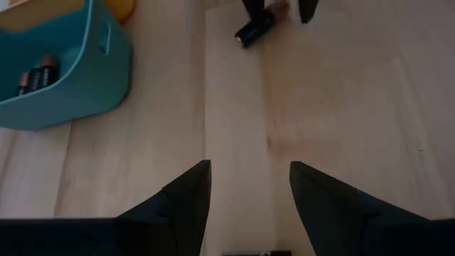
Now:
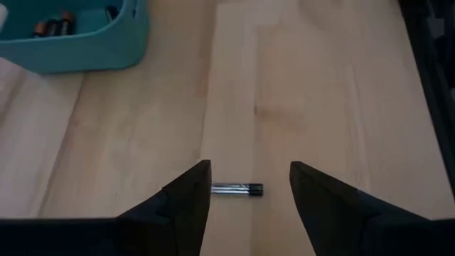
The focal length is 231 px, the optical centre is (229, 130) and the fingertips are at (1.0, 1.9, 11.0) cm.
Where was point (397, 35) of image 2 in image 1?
out of view
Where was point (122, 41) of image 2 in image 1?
[94, 84]
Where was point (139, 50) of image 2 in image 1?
[122, 87]
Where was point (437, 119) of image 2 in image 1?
out of view
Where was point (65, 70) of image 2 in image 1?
[50, 122]
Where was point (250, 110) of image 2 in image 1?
[262, 144]
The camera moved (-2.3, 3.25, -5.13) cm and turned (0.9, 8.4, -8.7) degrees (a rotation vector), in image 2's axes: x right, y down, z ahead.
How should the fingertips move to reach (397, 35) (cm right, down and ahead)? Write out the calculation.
Same point in image 1: out of view, so can't triangulate
Depth ≈ 24.0 cm
Right of the camera ≈ 17.8 cm
Down from the camera ≈ -10.0 cm
From the fingertips = (right, down, depth) - fingertips = (17.8, -10.0, 24.0) - (1.0, 1.9, 11.0) = (16.8, -11.9, 13.0) cm
Between the fingers? no
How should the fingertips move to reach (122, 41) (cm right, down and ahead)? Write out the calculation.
Same point in image 1: (94, 84)
Lens distortion: small
Corrected for the turn = (94, 84) rotated by (-0.9, -8.4, 8.7) degrees = (54, 59)
Parallax in x = 54 - 122 = -68 px
Pixels from centre = 54 - 229 = -175 px
Depth = (focal length × move right - pixels from centre × move ahead) / parallax = (231 × (-2.3) - (-175) × (-5.13)) / (-68) = (-531.3 - 897.75) / (-68) = -1429.05 / (-68) = 21.0 cm
Right of the camera = (x - centre x) × depth / focal length = (122 - 229) × 21.0 / 231 = -9.7 cm
Down from the camera = (y - centre y) × depth / focal length = (41 - 130) × 21.0 / 231 = -8.1 cm
From the fingertips = (right, down, depth) - fingertips = (-9.7, -8.1, 21.0) - (1.0, 1.9, 11.0) = (-10.7, -10.0, 10.0) cm
Between the fingers? no
